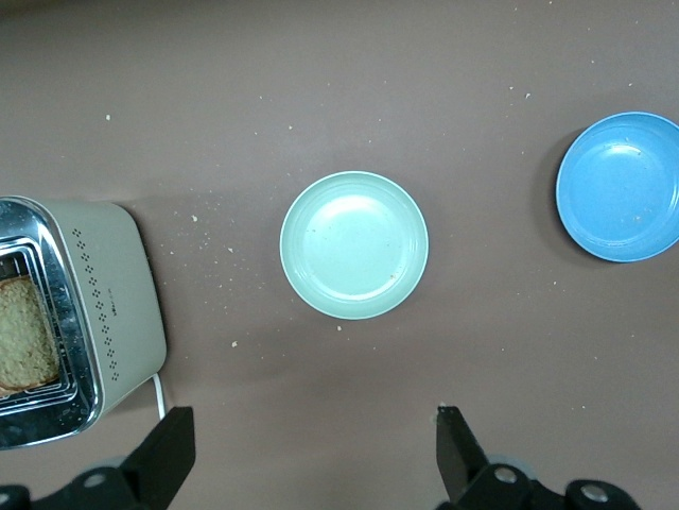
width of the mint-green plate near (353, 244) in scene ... 20 centimeters
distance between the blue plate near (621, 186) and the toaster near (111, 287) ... 66 centimeters
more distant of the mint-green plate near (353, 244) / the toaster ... The mint-green plate
